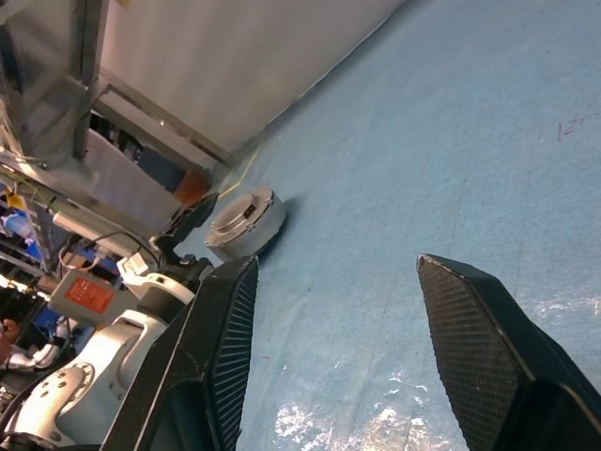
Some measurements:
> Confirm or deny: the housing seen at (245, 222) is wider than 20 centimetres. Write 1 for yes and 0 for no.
0
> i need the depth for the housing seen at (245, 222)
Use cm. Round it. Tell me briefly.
Roughly 42 centimetres from the viewpoint.
